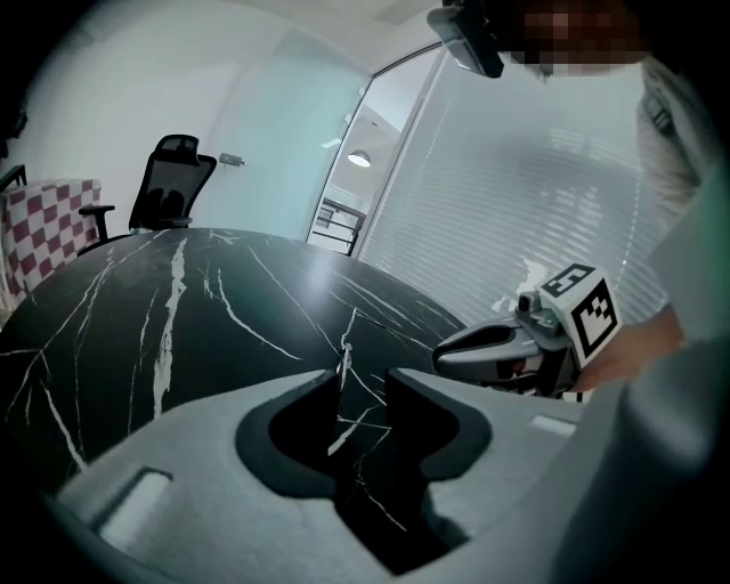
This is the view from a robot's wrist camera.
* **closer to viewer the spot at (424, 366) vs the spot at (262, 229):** the spot at (424, 366)
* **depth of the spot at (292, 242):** 51.8 cm
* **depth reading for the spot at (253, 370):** 12.2 cm
